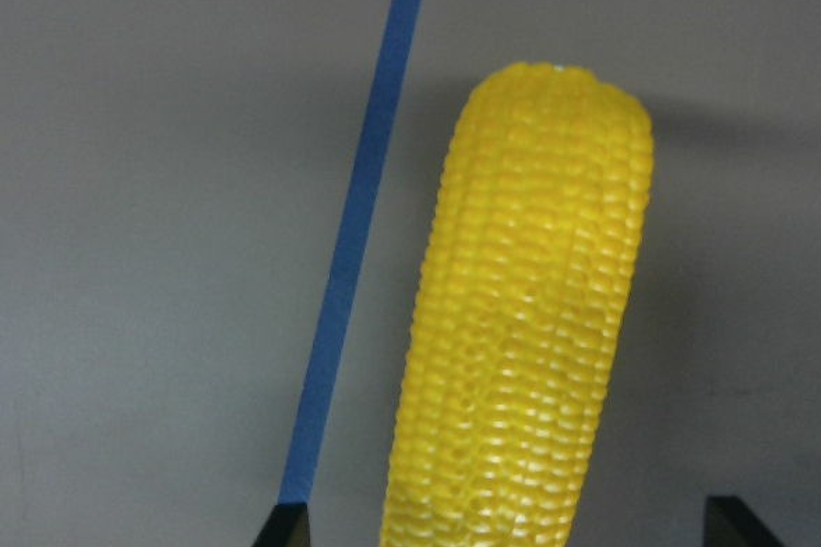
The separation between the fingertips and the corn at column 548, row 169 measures 0.085 m.
